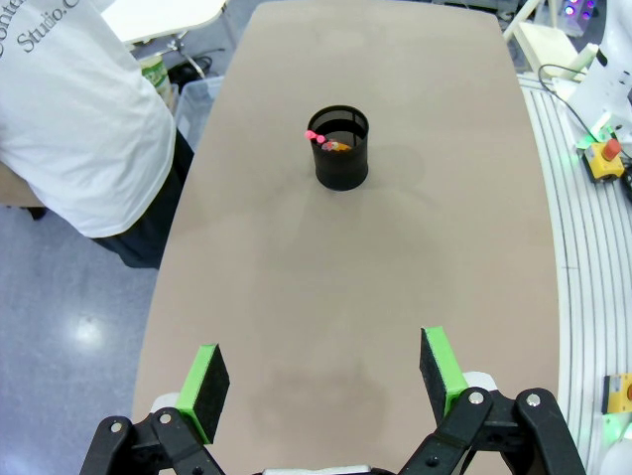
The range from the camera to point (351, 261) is 49.6 cm.
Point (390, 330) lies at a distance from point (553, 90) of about 78.8 cm.
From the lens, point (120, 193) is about 61.7 cm away.
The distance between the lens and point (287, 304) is 48.1 cm.
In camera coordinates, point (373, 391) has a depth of 42.4 cm.
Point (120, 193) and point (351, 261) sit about 45.6 cm from each other.
